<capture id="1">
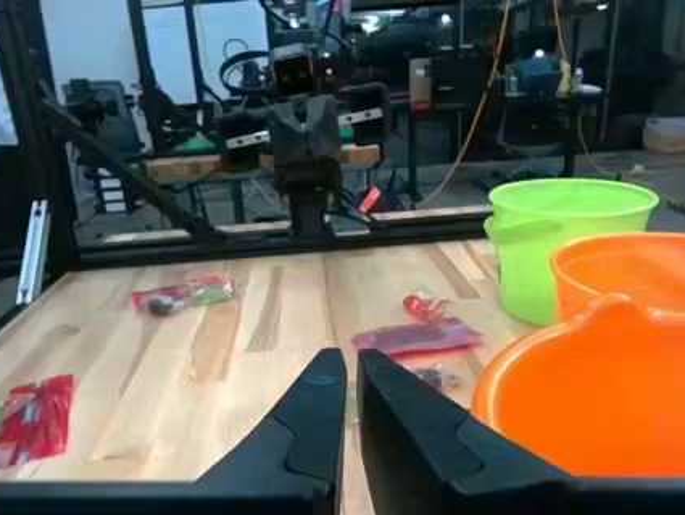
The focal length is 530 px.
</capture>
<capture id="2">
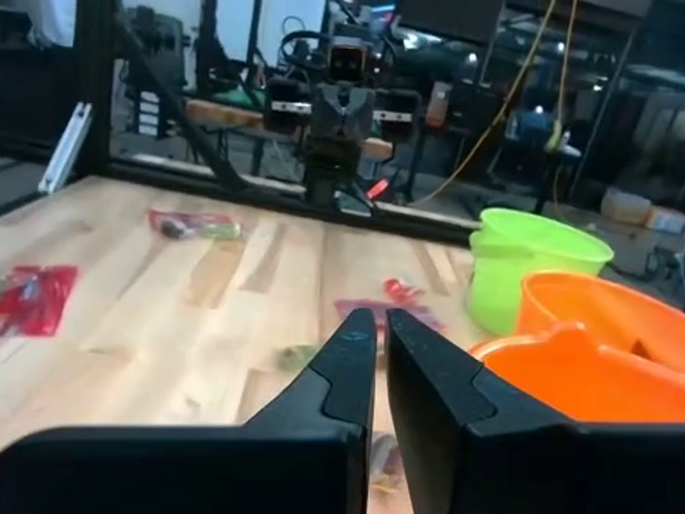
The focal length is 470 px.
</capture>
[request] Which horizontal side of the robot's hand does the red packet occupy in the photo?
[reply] left
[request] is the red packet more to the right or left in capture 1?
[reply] left
